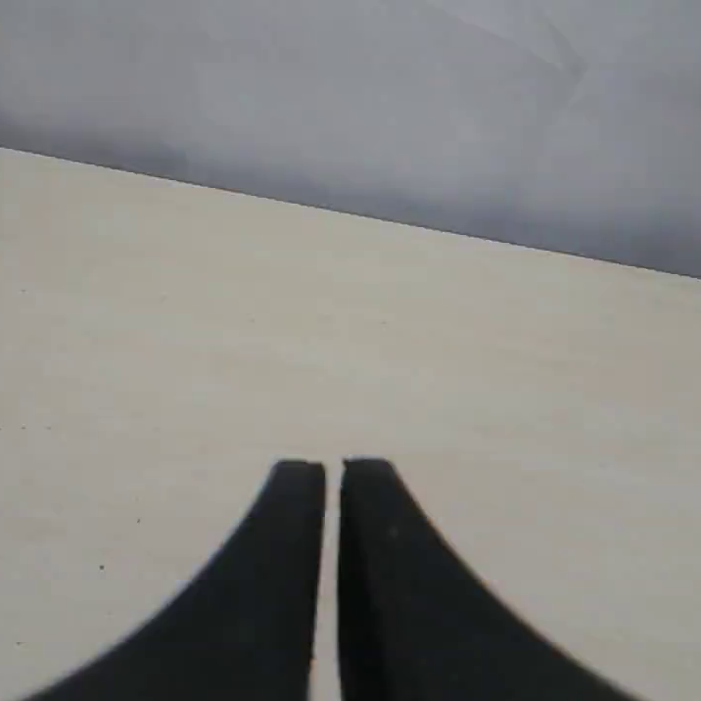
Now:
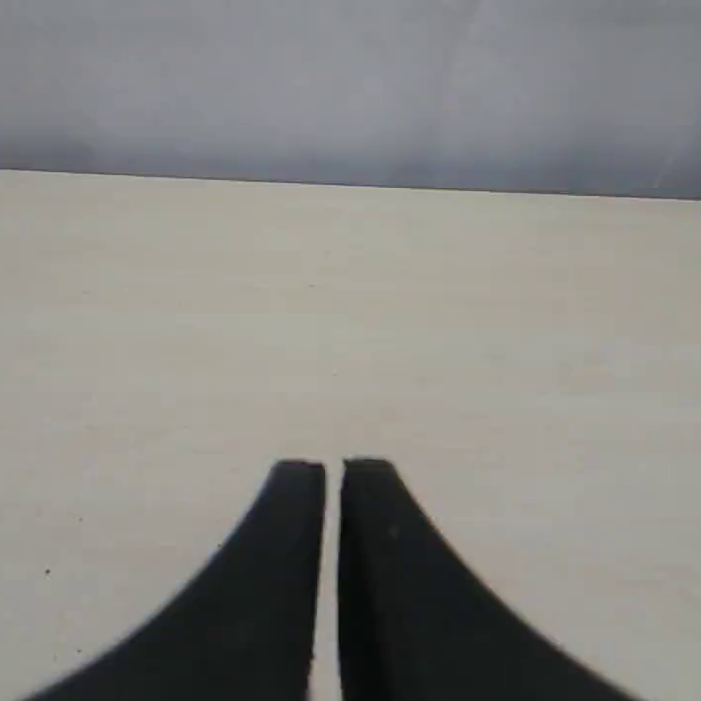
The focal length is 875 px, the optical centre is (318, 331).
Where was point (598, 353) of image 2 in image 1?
[663, 435]
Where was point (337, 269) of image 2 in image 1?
[409, 311]
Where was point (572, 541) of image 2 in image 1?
[619, 622]
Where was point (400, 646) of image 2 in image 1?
on the gripper
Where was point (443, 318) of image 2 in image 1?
[510, 375]
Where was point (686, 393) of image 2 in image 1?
out of view
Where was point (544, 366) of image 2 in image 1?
[608, 439]
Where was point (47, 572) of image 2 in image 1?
[99, 567]
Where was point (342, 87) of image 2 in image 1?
[437, 132]
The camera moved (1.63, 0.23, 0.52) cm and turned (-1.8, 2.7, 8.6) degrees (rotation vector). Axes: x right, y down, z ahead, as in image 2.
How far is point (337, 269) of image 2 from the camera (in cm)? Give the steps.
Same point in image 1: (409, 311)
Lens distortion: small
With the camera's turn undone = (409, 311) rotated by (1.8, -2.7, -8.6) degrees = (362, 273)
Shift in x = 362 - 337 = 25 px
Pixels from centre = 362 - 318 = 44 px
Depth = (focal length * move right - pixels from centre * move ahead) / shift = (875 * 1.63 - 44 * 0.52) / 25 = (1426.25 - 22.88) / 25 = 1403.37 / 25 = 56.1 cm
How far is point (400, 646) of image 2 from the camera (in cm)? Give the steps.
Same point in image 1: it moves with the camera, so can't triangulate
Depth by eye ≈ 7.1 cm
